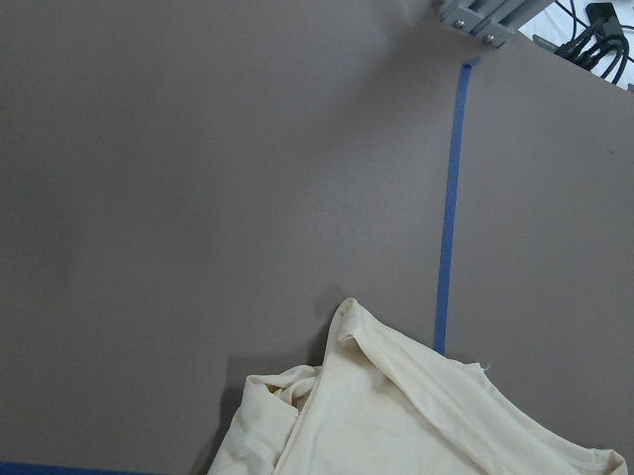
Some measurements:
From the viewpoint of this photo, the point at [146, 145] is 28.5cm away.
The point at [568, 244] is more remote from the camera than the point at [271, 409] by 13.6cm.
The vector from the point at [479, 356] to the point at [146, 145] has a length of 27.9cm.
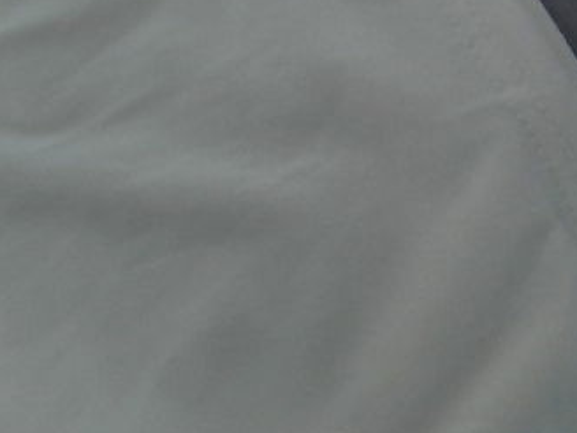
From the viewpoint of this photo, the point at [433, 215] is 21.6cm away.
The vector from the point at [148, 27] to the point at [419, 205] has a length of 9.9cm.
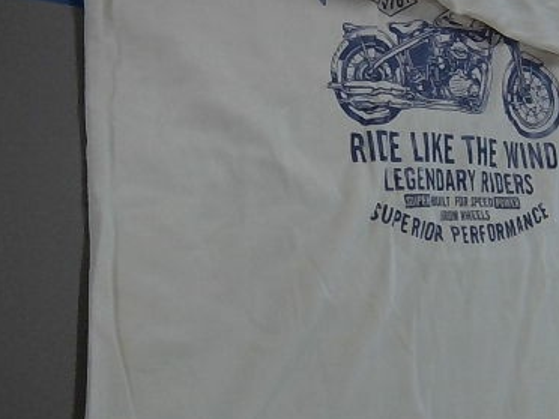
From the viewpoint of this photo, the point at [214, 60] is 32.8cm away.
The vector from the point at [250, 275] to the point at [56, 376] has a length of 9.4cm.
